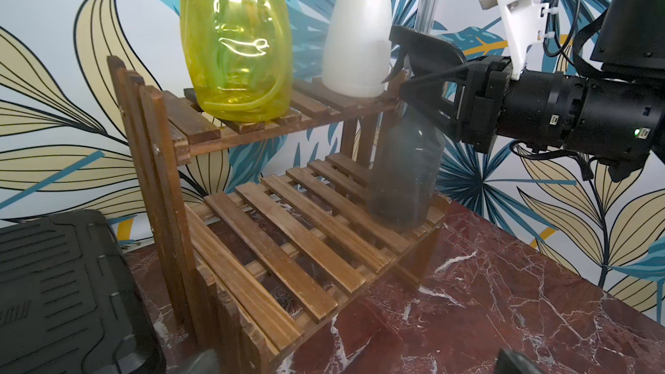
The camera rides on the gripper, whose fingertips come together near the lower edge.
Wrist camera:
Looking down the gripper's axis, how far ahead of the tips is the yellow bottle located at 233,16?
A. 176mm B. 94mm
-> A
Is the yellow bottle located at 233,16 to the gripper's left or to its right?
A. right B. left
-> B
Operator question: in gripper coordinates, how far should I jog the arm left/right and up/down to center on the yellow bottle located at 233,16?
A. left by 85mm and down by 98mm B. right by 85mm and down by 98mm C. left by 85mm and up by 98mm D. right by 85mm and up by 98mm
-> C
